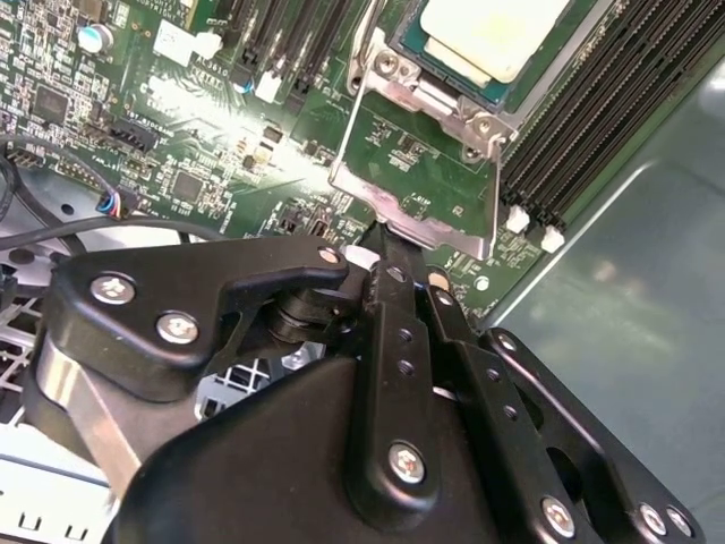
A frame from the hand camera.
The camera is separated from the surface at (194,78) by 17 cm.
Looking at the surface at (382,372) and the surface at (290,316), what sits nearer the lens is the surface at (382,372).
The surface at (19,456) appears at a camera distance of 17 cm.
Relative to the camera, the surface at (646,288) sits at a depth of 18 cm.
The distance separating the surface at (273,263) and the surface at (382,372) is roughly 4 cm.
